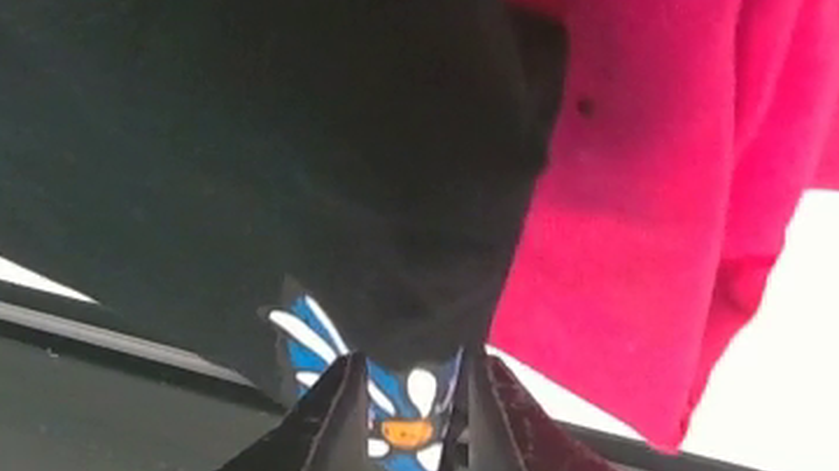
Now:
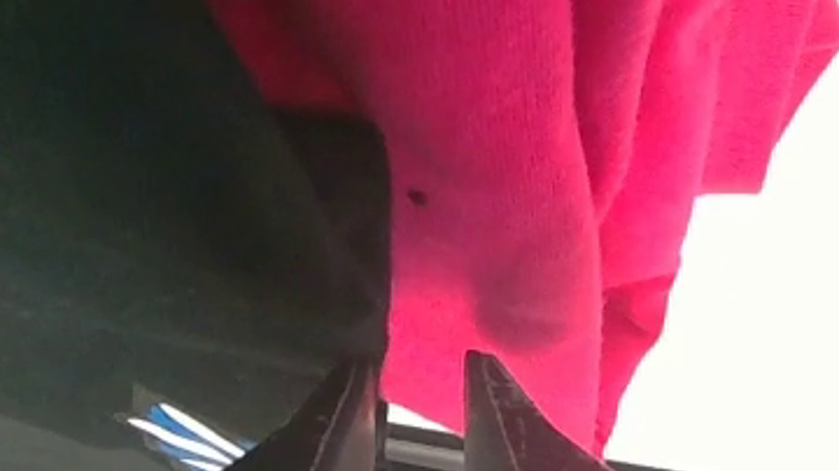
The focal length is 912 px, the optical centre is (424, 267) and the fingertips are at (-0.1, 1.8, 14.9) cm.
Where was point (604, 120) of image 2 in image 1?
[757, 51]
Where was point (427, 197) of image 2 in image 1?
[594, 106]
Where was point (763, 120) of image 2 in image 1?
out of view
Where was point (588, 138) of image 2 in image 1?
[741, 65]
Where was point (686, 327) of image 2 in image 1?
[772, 316]
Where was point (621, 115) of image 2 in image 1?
[770, 52]
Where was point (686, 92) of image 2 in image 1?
[823, 51]
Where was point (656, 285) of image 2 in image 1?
[759, 263]
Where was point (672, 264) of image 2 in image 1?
[776, 245]
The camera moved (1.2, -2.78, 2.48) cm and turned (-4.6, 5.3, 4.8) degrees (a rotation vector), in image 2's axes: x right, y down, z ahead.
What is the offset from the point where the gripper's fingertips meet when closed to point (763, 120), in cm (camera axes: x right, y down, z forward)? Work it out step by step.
Match in image 1: out of view, so can't triangulate
Depth by eye ≈ 18.8 cm
Right of the camera = (x - centre x) · depth / focal length = (763 - 424) · 18.8 / 912 = 7.0 cm
Down from the camera = (y - centre y) · depth / focal length = (120 - 267) · 18.8 / 912 = -3.0 cm
From the fingertips = (right, down, depth) - fingertips = (7.0, -3.0, 18.8) - (-0.1, 1.8, 14.9) = (7.1, -4.8, 3.9) cm
Is that point where the fingertips would close? no
